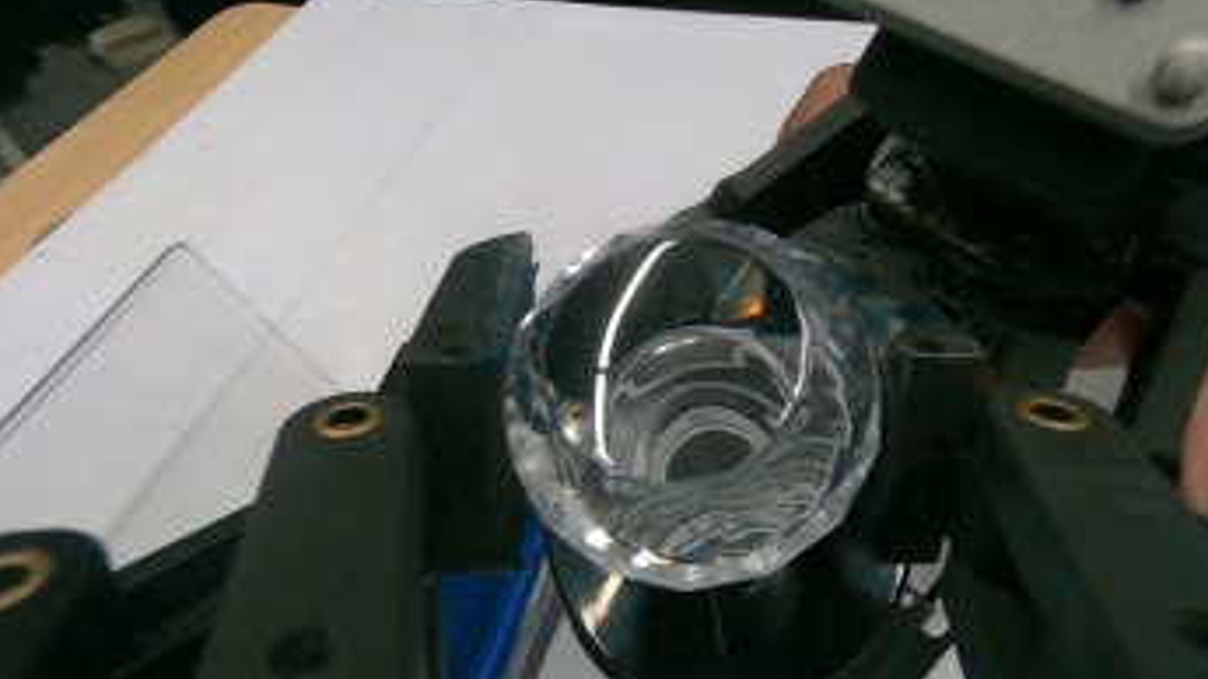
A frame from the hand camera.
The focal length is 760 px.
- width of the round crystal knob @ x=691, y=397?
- It measures about 4.1 centimeters.
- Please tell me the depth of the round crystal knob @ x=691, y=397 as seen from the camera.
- Approximately 8.7 centimeters.
